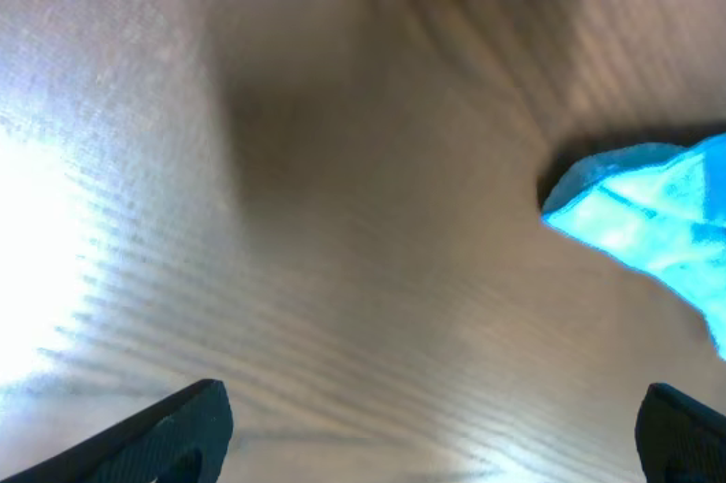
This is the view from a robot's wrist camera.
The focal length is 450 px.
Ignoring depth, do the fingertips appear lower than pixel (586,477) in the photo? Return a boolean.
False.

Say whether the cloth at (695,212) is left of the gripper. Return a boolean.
false

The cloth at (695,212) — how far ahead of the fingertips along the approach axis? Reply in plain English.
The along-axis distance from the fingertips to the cloth at (695,212) works out to 16.1 centimetres.

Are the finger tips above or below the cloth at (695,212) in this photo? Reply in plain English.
In the photo, the finger tips are below the cloth at (695,212).

